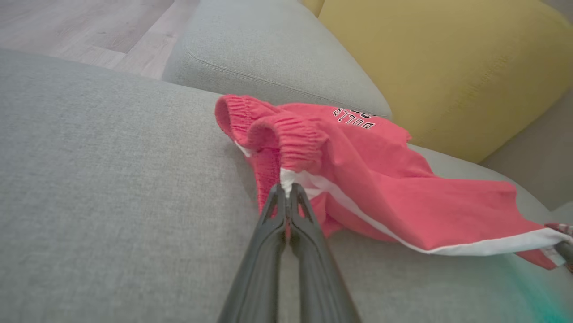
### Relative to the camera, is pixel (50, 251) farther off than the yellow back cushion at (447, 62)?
no

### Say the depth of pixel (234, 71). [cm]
41.4cm

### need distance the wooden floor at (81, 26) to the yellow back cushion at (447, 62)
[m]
1.429m

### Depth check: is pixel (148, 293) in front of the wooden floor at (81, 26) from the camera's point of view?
yes

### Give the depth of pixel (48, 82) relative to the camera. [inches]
7.4in

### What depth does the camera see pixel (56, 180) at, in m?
0.129m

